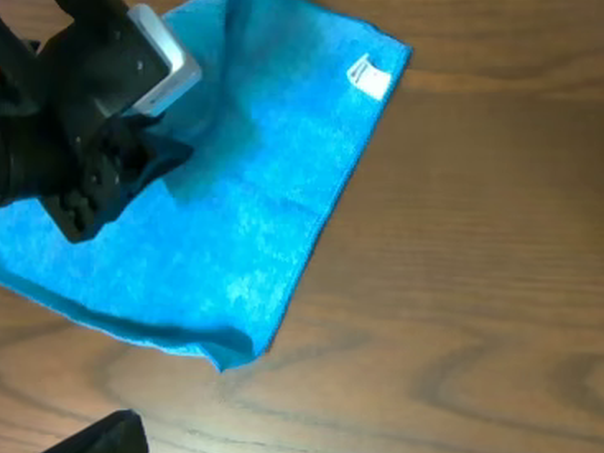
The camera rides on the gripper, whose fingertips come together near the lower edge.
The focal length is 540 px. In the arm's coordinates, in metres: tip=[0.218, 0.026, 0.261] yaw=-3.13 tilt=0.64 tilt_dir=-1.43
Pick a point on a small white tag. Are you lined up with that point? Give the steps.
Small white tag: pixel (371, 78)
Going straight down, the gripper lands at: (418, 387)
Gap right in the picture: about -0.032 m
Gap up in the picture: about 0.223 m
Picture right, in the arm's axes = (cos(yaw), sin(yaw)) = (cos(-3.13), sin(-3.13)) = (-1.000, -0.012)
Picture up, in the arm's axes = (-sin(yaw), cos(yaw)) = (0.012, -1.000)
Move = gap right * picture right + gap up * picture up = -0.032 * (-1.000, -0.012) + 0.223 * (0.012, -1.000) = (0.035, -0.223) m
New position = tip + move = (0.218, 0.026) + (0.035, -0.223) = (0.253, -0.197) m
Length of the move = sqrt(0.035^2 + (-0.223)^2) = 0.226 m
Lined up (within 0.02 m)? 0.226 >= 0.02, so no
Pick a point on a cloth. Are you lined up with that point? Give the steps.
Cloth: pixel (180, 280)
Going straight down, the gripper lands at: (418, 387)
Gap right in the picture: about -0.171 m
Gap up in the picture: about 0.073 m
Picture right, in the arm's axes = (cos(yaw), sin(yaw)) = (cos(-3.13), sin(-3.13)) = (-1.000, -0.012)
Picture up, in the arm's axes = (-sin(yaw), cos(yaw)) = (0.012, -1.000)
Move = gap right * picture right + gap up * picture up = -0.171 * (-1.000, -0.012) + 0.073 * (0.012, -1.000) = (0.172, -0.071) m
New position = tip + move = (0.218, 0.026) + (0.172, -0.071) = (0.390, -0.045) m
Length of the move = sqrt(0.172^2 + (-0.071)^2) = 0.186 m
Lined up (within 0.02 m)? 0.186 >= 0.02, so no
